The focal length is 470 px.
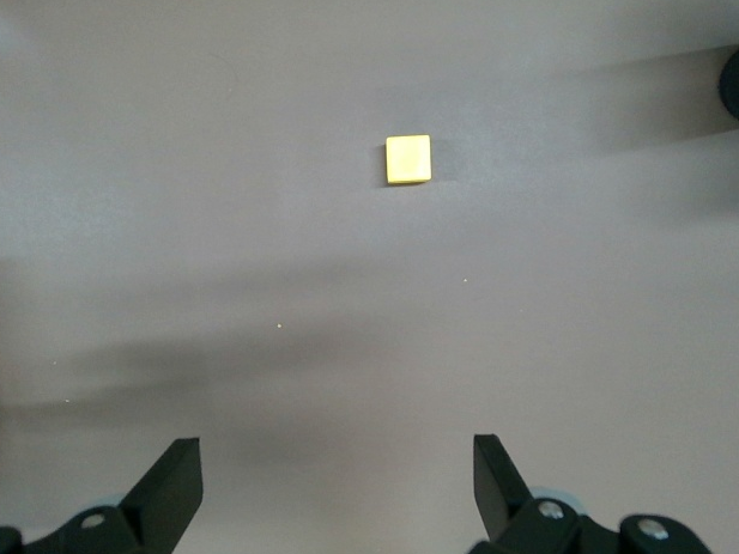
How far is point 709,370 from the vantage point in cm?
58.0

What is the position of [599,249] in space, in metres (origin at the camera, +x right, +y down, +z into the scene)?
(0.281, -0.034, 0.563)

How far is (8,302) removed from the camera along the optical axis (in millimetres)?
601

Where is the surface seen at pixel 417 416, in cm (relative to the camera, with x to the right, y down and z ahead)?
(6.2, 18.2, 60.3)

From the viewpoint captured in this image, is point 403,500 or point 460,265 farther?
point 403,500

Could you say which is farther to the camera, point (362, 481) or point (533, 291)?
point (362, 481)

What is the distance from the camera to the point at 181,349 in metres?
0.602

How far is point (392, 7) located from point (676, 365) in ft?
1.834

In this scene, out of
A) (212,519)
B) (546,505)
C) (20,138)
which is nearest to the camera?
(546,505)

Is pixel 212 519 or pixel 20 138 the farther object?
pixel 212 519

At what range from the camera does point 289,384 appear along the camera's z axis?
1.981 ft

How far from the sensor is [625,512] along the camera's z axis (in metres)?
0.612

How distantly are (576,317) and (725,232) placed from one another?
20.1cm

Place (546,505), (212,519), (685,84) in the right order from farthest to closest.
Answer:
(212,519)
(685,84)
(546,505)

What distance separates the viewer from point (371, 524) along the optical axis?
0.628 m

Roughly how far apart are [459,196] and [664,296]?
28.2cm

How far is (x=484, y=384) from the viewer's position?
0.594 metres

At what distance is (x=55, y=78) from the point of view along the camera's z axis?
0.559m

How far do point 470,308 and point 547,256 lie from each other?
11.4cm

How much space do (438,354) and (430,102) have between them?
0.310 m

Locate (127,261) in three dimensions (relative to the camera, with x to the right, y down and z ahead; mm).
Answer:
(-309, -20, 588)

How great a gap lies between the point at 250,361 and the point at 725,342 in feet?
1.965

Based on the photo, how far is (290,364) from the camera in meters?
0.600
